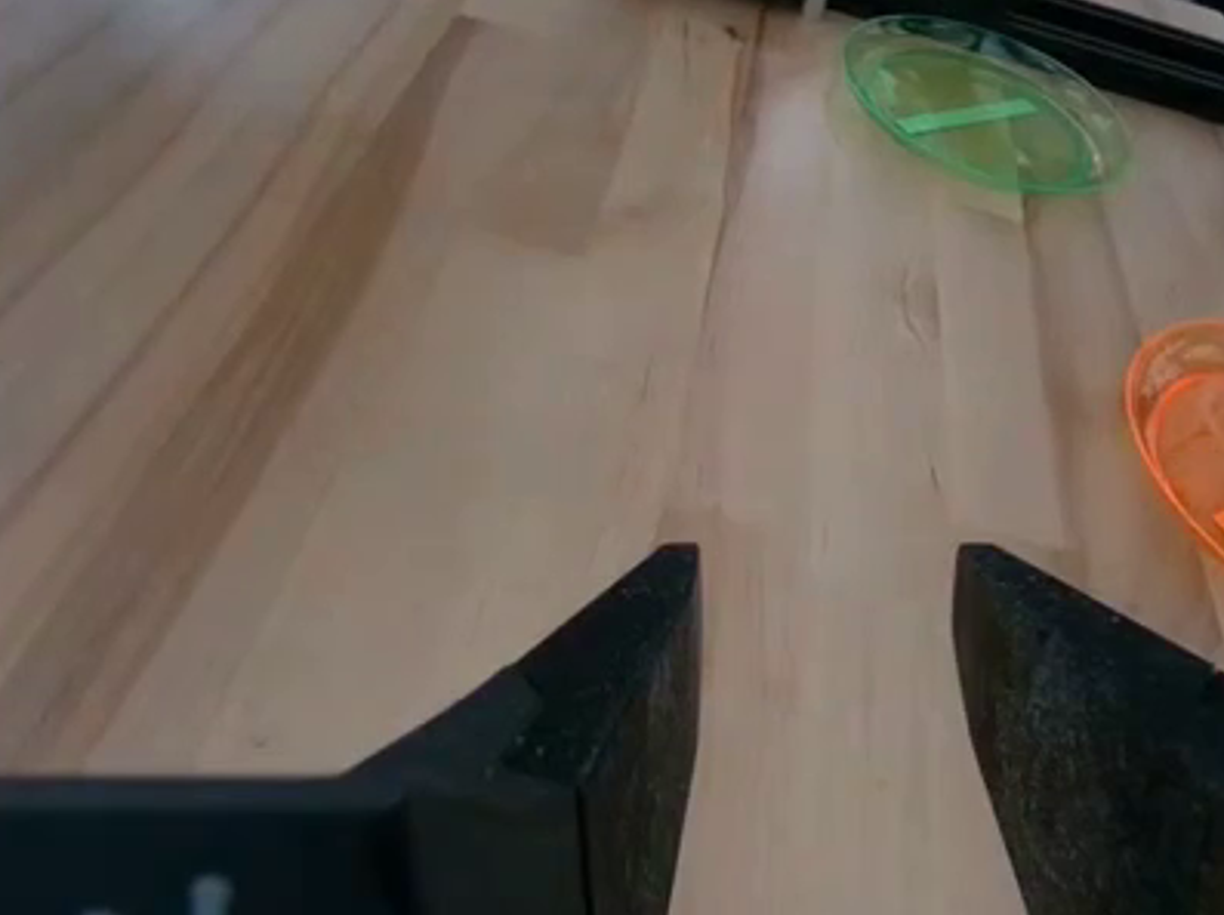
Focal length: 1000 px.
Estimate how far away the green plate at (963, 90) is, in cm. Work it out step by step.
Actual size ≈ 16.1 cm
Opposite edges: (849, 39), (1122, 175)
Size in the image = √((1122 - 849)² + (175 - 39)²) = 305 px
Depth = focal length · actual size / size in the image = 1000 · 16.1 / 305 = 52.8 cm
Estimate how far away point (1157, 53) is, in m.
0.602
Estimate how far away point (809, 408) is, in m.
0.346
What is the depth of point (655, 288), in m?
0.367
